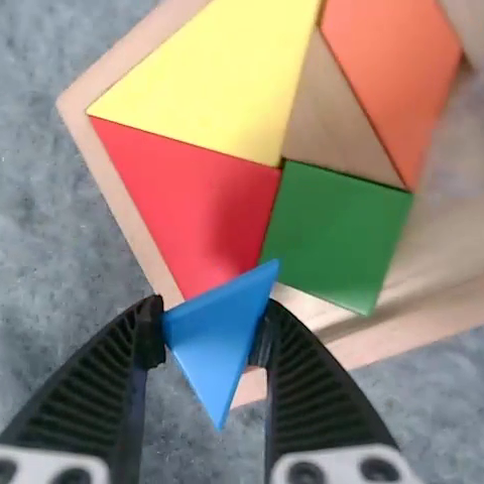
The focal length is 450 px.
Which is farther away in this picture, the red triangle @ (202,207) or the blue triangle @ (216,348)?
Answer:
The red triangle.
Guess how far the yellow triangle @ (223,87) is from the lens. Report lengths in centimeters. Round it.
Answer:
13 cm.
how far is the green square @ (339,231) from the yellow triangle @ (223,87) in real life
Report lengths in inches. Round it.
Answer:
2 in.
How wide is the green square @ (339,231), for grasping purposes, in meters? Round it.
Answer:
0.03 m.
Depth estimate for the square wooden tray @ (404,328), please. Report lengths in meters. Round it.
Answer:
0.13 m.
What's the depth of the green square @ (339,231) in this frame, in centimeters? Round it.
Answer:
13 cm.
